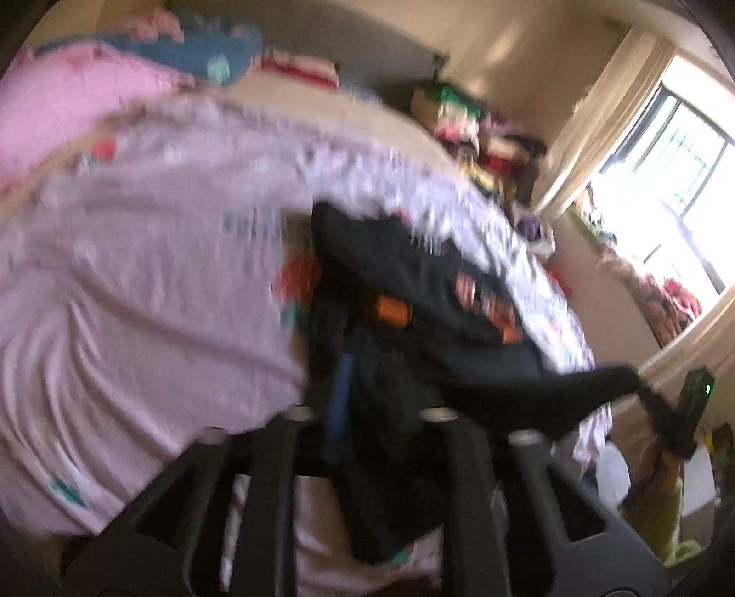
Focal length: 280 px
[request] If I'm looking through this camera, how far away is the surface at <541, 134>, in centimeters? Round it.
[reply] Somewhere near 176 centimeters.
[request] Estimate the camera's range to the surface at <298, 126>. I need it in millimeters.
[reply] About 539 millimeters.
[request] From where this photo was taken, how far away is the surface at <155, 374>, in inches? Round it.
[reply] The camera is 6 inches from the surface at <155, 374>.
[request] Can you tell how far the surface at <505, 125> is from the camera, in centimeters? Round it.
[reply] Estimated at 157 centimeters.
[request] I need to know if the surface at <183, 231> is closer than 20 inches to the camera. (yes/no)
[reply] Yes.
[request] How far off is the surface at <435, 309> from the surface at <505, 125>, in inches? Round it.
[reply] Estimated: 76 inches.
